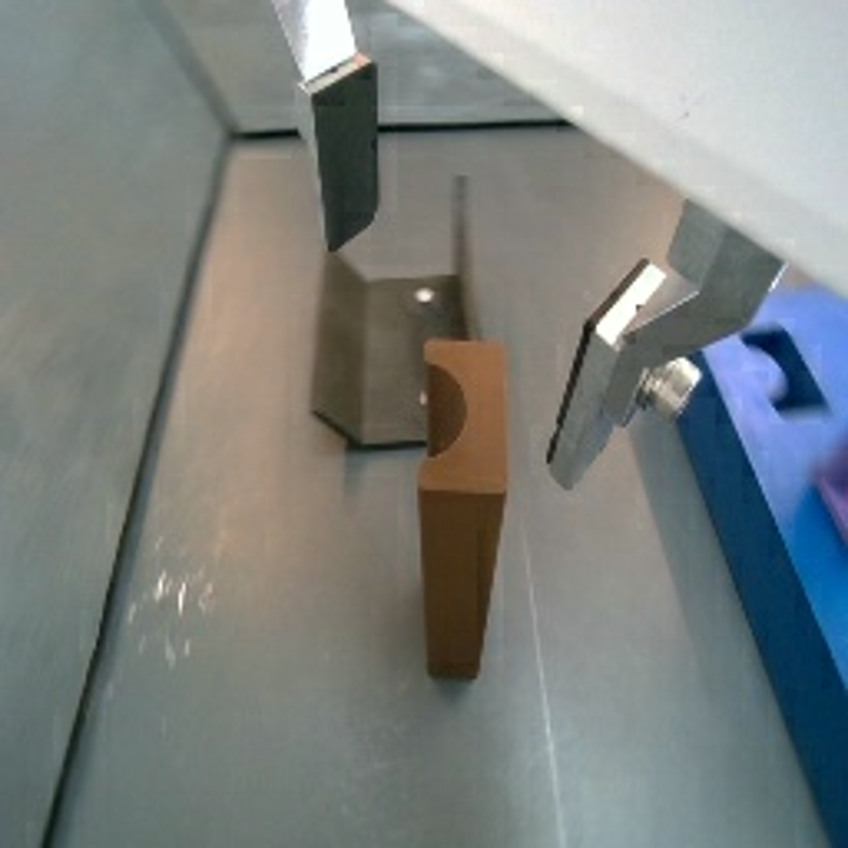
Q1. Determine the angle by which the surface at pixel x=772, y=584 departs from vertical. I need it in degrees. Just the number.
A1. 0

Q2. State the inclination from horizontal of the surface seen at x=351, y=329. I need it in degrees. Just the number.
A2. 51

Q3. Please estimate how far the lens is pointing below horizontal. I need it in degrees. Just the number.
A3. 54

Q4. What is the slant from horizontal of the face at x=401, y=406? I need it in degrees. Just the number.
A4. 1

